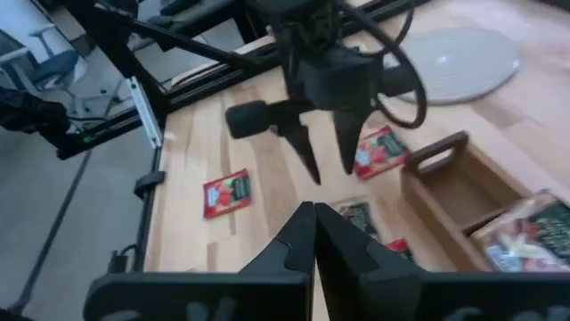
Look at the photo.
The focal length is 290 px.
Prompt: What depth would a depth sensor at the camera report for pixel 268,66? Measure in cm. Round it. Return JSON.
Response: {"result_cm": 64}

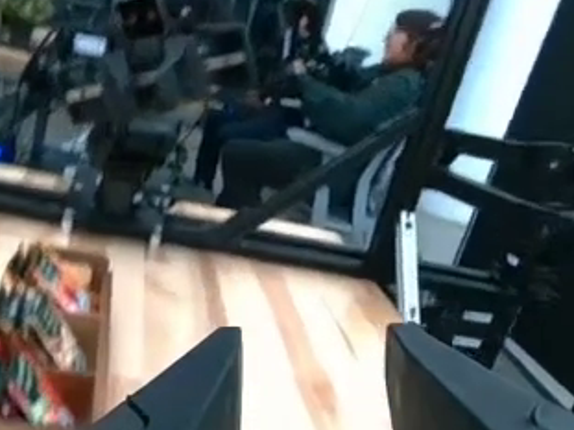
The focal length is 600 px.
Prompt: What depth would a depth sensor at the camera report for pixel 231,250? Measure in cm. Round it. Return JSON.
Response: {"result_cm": 79}

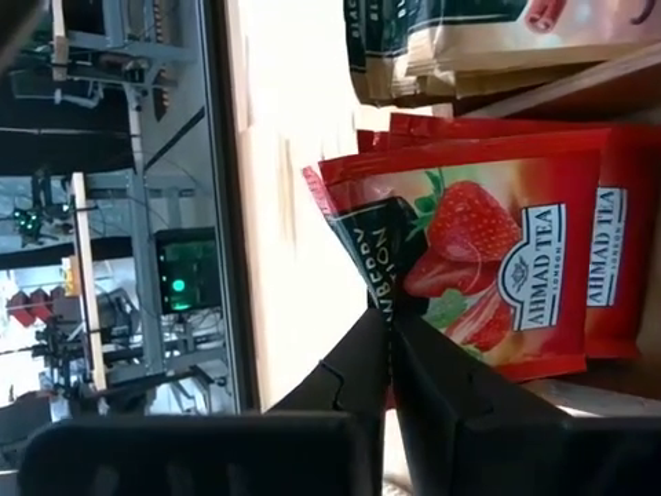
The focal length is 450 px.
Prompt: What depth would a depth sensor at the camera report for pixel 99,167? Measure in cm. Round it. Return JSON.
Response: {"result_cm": 349}

